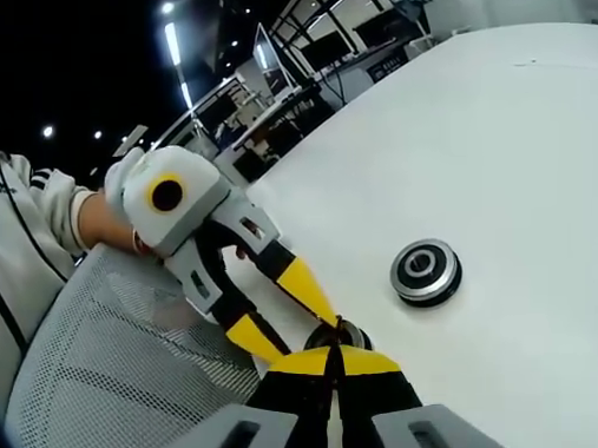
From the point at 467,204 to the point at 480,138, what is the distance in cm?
9.8

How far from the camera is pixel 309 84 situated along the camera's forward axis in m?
0.724

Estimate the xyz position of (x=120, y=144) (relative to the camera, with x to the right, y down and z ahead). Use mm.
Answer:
(-3455, -1519, 3738)

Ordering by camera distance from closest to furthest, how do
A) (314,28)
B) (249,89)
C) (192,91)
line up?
1. (314,28)
2. (192,91)
3. (249,89)

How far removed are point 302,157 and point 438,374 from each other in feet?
1.539

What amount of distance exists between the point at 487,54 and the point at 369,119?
33.8 centimetres

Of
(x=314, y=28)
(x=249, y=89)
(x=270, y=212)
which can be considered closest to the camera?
(x=270, y=212)

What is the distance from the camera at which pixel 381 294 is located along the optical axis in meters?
0.157

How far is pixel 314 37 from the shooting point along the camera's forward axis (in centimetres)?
370.5

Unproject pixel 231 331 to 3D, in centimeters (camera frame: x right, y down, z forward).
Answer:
(-4.2, 6.5, 13.9)

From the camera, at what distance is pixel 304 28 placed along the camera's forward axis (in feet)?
12.000

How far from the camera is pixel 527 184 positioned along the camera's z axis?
4.87 inches

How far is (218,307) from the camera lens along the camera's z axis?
0.150 metres

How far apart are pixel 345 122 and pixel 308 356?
515 mm

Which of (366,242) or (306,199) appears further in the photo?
(306,199)

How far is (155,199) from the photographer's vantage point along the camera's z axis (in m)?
0.146

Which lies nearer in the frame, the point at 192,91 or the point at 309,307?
the point at 309,307

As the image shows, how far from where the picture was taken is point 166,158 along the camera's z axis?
0.144 m

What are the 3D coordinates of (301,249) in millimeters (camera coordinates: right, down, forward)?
(2, 26, 262)

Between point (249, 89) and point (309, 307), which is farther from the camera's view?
point (249, 89)

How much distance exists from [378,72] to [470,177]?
81.52 inches

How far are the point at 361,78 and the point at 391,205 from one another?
2.026m

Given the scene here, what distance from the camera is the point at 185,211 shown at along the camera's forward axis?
0.546ft
